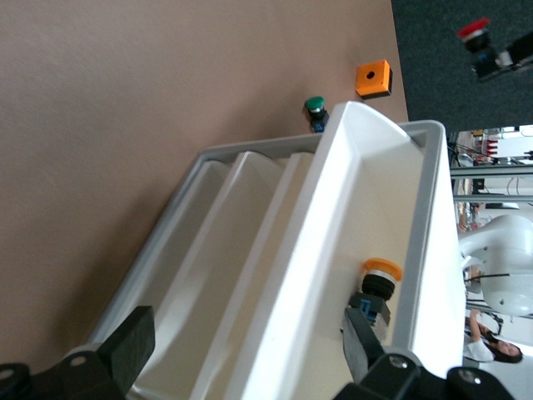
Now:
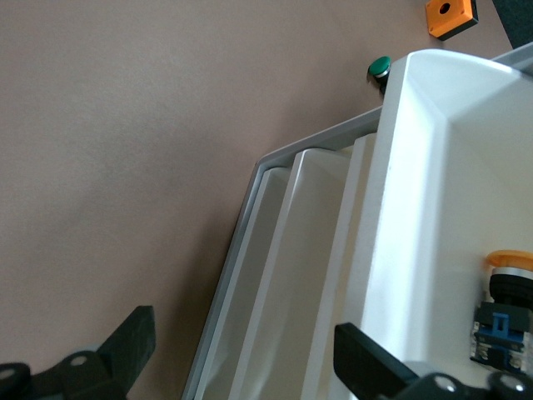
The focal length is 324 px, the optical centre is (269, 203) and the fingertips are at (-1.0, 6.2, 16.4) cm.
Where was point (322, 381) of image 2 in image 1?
[231, 338]
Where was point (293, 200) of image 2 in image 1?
[229, 192]
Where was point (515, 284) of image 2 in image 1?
[378, 282]
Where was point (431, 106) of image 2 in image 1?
[353, 144]
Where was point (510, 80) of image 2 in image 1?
[404, 141]
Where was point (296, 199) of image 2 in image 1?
[232, 192]
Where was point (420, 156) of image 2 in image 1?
[339, 177]
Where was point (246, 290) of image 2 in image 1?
[167, 262]
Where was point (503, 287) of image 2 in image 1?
[371, 283]
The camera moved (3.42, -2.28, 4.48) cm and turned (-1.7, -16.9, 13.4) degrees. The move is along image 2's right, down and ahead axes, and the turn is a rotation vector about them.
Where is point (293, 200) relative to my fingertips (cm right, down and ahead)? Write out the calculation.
Match in image 1: (229, 192)
Lens distortion: small
Corrected for the turn = (229, 192) rotated by (1.7, 16.9, -13.4) degrees = (322, 181)
Disparity in x = 322 - 293 = 29 px
Pixels from centre = 322 - 269 = 53 px
Depth = (focal length * move right - pixels from centre * move ahead) / disparity = (324 * 3.42 - 53 * 4.48) / 29 = (1108.08 - 237.44) / 29 = 870.64 / 29 = 30.0 cm
Right of the camera = (x - centre x) * depth / focal length = (293 - 269) * 30.0 / 324 = 2.2 cm
Down from the camera = (y - centre y) * depth / focal length = (200 - 203) * 30.0 / 324 = -0.3 cm
Offset = (right, down, depth) - fingertips = (2.2, -0.3, 30.0) - (-1.0, 6.2, 16.4) = (3.2, -6.5, 13.6) cm
Between the fingers? no
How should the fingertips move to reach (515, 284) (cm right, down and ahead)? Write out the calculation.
Match in image 1: (378, 282)
Lens distortion: small
Corrected for the turn = (378, 282) rotated by (1.7, 16.9, -13.4) degrees = (516, 240)
Disparity in y = 240 - 284 = -44 px
Pixels from centre = 240 - 203 = 37 px
Depth = (focal length * move down - pixels from centre * move ahead) / disparity = (324 * (-2.28) - 37 * 4.48) / (-44) = (-738.72 - 165.76) / (-44) = -904.48 / (-44) = 20.6 cm
Right of the camera ≈ 15.8 cm
Down from the camera ≈ 5.2 cm
Offset = (right, down, depth) - fingertips = (15.8, 5.2, 20.6) - (-1.0, 6.2, 16.4) = (16.8, -1.0, 4.2) cm
Between the fingers? no
